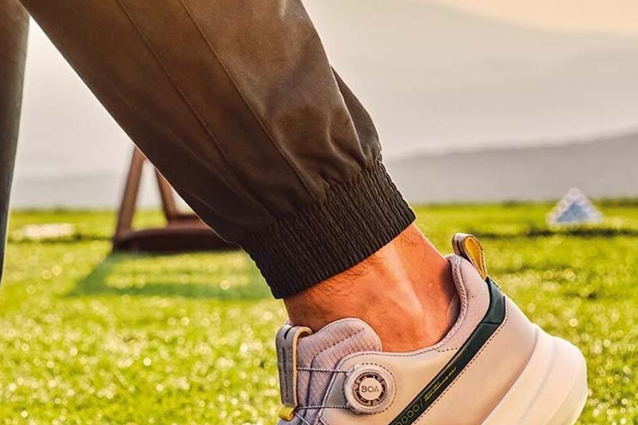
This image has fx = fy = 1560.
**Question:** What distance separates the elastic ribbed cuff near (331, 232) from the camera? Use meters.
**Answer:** 0.931 meters.

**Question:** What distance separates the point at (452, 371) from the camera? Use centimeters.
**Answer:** 96.6 centimeters.

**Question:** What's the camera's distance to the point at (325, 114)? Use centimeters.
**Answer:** 91.8 centimeters.

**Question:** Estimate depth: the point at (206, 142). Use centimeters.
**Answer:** 92.2 centimeters.

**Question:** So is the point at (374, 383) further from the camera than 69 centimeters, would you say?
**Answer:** Yes.

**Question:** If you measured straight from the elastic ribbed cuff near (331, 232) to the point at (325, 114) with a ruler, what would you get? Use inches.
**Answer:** 2.8 inches.

